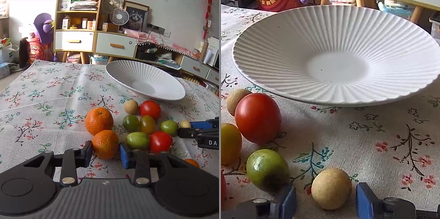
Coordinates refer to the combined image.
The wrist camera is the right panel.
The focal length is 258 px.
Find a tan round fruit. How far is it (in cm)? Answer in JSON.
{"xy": [331, 189], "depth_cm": 14.8}
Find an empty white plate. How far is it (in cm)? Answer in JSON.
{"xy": [275, 58], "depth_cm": 25.0}
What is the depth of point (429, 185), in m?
0.167
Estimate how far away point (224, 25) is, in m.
0.372
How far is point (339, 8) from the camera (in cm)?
31.0
